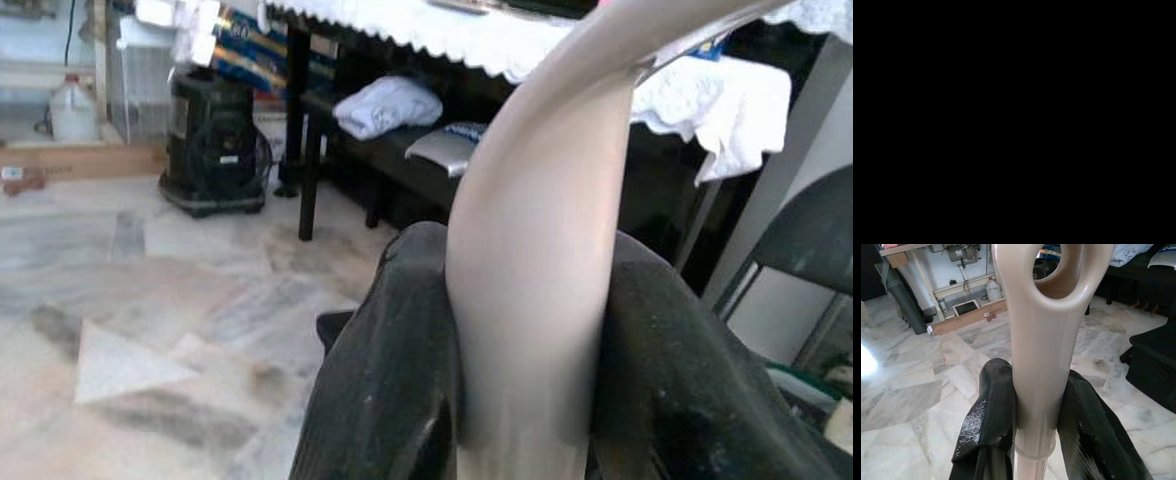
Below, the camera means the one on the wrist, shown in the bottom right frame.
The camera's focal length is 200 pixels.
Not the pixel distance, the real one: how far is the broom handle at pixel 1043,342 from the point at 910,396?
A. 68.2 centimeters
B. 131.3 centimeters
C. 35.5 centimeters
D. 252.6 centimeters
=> B
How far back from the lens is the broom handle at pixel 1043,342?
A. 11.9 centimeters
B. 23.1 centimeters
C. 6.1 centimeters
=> C
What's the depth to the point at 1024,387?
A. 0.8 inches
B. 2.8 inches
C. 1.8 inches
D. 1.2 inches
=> B
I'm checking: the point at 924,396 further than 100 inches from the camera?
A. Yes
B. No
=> B
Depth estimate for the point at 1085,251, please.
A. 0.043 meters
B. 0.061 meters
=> B
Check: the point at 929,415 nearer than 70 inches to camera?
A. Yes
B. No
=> A
